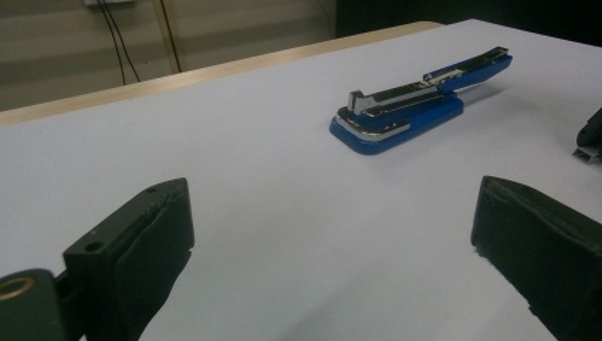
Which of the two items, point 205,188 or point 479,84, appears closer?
point 205,188

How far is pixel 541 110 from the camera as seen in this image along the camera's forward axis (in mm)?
306

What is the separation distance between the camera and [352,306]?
0.510 ft

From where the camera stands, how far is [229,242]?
0.186 meters

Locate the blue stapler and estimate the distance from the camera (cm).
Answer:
[418, 100], 27.4 cm

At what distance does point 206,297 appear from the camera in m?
0.160

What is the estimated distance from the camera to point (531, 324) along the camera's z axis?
0.146 meters

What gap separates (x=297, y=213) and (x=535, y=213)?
0.481ft

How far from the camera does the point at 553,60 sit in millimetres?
410

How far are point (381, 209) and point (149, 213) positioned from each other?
0.161 m

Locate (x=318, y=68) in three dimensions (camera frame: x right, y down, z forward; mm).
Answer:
(22, -129, 391)

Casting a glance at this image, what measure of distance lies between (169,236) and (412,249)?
14.6 centimetres

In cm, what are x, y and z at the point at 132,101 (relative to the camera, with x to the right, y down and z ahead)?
(-18.0, -7.4, 32.7)

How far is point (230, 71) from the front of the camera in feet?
1.454

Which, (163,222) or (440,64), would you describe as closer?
(163,222)

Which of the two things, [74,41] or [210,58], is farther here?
[210,58]

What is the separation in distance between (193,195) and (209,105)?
13.3cm

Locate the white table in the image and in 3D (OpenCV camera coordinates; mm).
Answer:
(234, 142), at (-57, -24, 267)

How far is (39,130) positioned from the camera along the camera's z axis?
0.286 metres
